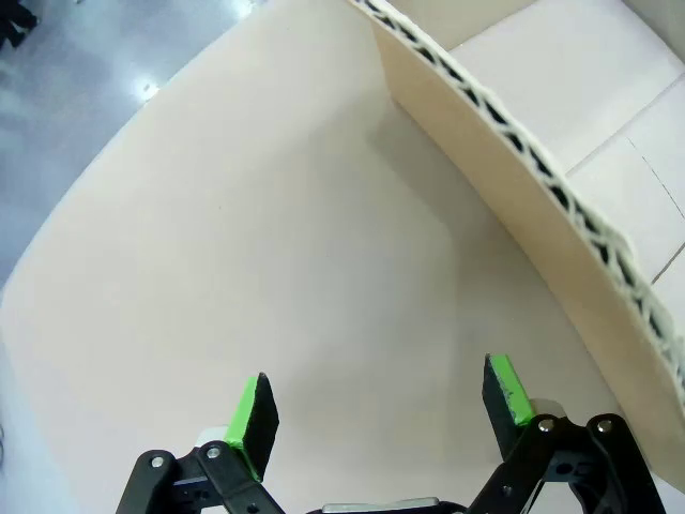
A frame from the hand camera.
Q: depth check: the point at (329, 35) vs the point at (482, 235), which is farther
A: The point at (329, 35)
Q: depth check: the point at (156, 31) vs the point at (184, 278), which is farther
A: The point at (156, 31)
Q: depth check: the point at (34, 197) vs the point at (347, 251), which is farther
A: The point at (34, 197)
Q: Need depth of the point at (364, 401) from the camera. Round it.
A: Approximately 24 cm
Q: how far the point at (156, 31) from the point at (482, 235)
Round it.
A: Approximately 200 cm
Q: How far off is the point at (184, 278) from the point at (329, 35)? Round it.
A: Approximately 23 cm
